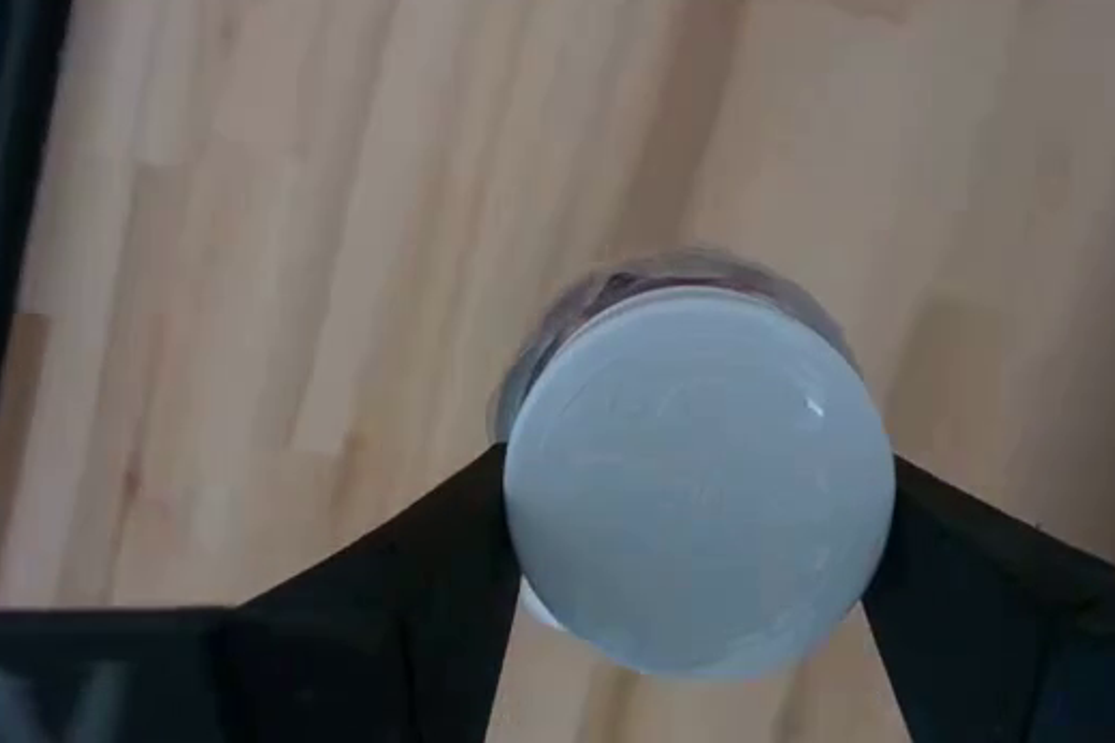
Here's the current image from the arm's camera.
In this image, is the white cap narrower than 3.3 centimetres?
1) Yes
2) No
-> 2) No
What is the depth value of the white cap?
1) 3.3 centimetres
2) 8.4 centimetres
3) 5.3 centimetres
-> 2) 8.4 centimetres
